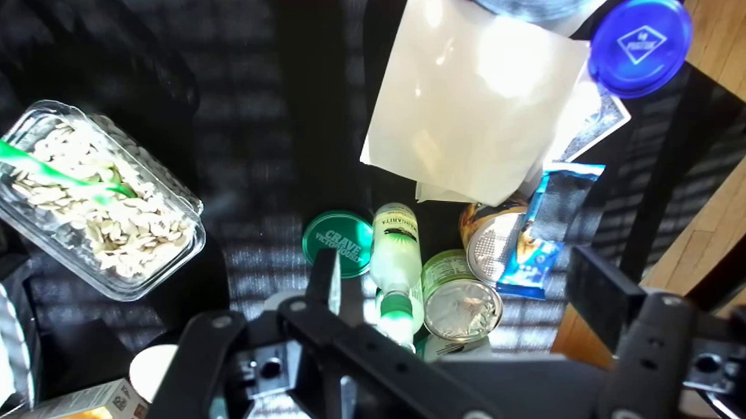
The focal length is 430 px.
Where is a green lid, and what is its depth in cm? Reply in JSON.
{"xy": [338, 230], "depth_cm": 47.9}
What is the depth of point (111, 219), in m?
0.43
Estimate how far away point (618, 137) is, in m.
0.43
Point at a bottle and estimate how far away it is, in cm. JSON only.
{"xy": [394, 252], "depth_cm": 37.6}
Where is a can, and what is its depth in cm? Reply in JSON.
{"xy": [462, 300], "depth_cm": 45.5}
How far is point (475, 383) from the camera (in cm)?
8.8
